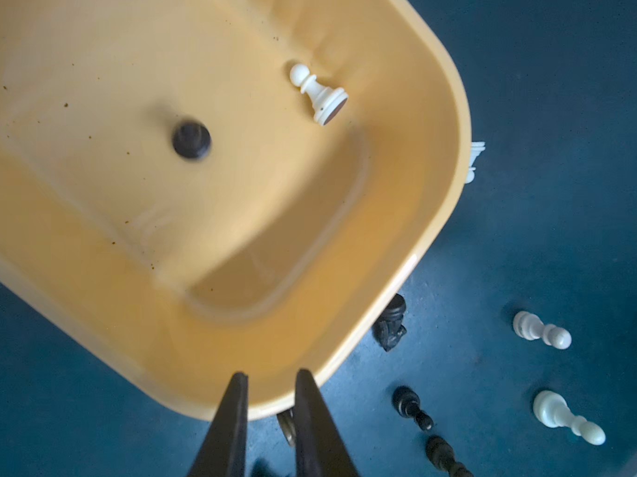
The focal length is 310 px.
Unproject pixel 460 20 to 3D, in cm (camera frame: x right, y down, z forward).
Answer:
(8.6, -12.7, 20.2)

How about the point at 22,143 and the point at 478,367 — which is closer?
the point at 22,143

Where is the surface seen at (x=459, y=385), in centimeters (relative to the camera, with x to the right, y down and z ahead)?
(8.8, 8.8, 22.5)

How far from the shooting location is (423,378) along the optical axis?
0.707 ft

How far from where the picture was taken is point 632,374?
0.896 feet

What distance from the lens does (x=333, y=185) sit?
17.9cm

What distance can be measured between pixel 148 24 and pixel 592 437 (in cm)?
33.0

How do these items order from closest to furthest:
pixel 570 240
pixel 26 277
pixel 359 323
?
pixel 26 277 < pixel 359 323 < pixel 570 240

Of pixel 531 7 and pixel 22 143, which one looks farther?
pixel 531 7

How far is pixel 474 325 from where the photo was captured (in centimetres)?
22.5

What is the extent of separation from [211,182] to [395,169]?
9.5 centimetres

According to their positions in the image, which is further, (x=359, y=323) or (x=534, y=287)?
(x=534, y=287)

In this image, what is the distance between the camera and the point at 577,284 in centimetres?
24.9

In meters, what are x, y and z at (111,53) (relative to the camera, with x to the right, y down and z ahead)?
(-0.102, -0.085, 0.135)

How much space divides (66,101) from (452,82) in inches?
6.70

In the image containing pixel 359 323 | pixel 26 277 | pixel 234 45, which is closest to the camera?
pixel 26 277

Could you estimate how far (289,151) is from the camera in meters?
0.170

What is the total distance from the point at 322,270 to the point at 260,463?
113 millimetres

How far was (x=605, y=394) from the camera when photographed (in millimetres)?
266

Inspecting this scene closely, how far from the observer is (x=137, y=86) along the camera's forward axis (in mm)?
141

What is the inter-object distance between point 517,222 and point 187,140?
21.3cm

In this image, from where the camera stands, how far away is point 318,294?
15.5 centimetres

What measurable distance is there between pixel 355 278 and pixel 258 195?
6.6 centimetres
